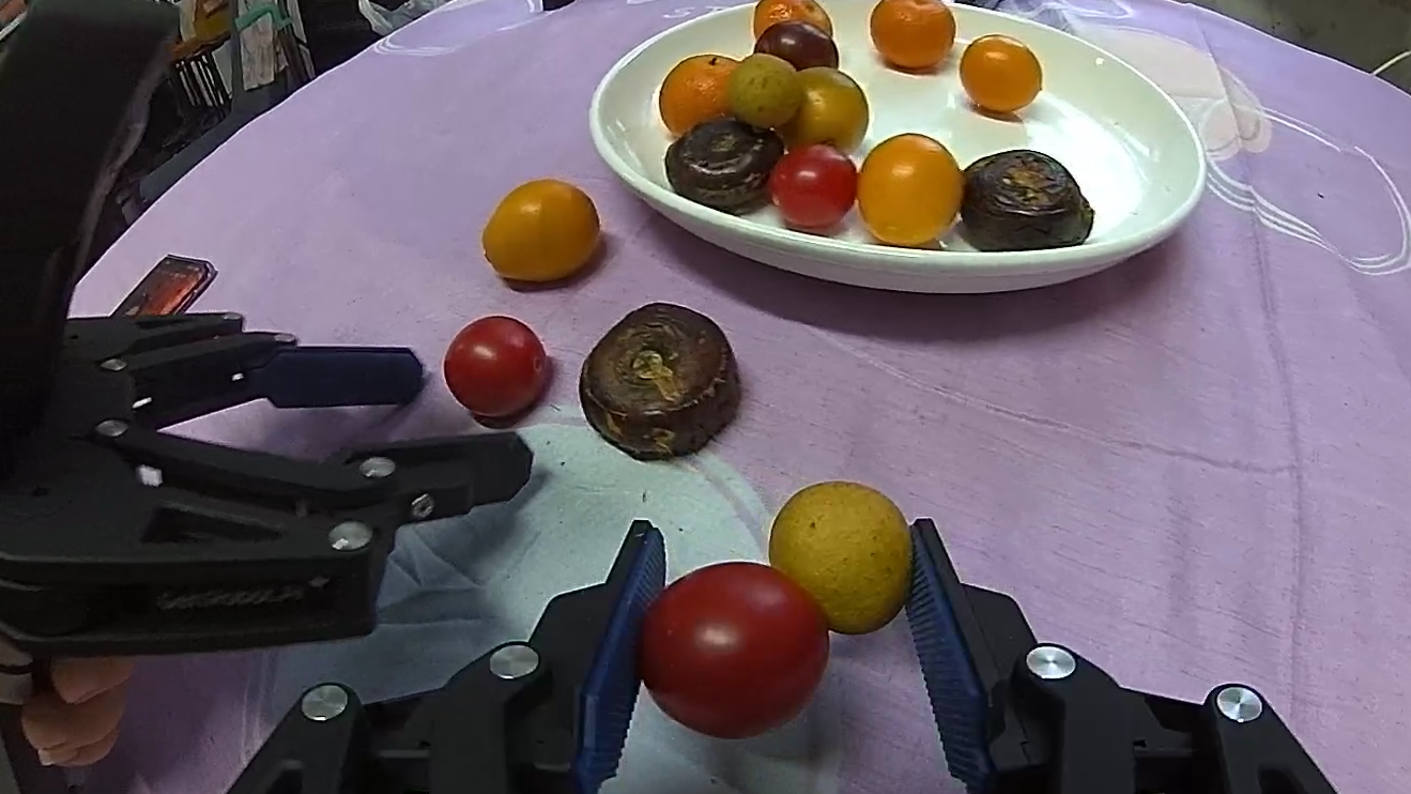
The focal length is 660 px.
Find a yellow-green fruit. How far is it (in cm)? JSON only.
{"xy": [843, 541], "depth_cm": 10.6}
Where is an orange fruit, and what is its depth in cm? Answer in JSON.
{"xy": [908, 25], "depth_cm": 30.2}
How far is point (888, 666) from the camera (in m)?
0.134
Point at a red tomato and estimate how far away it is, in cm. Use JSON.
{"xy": [736, 643], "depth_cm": 9.1}
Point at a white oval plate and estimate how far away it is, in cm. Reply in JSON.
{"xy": [1129, 146], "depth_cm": 25.9}
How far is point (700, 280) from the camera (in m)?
0.220
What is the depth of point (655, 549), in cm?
11.6
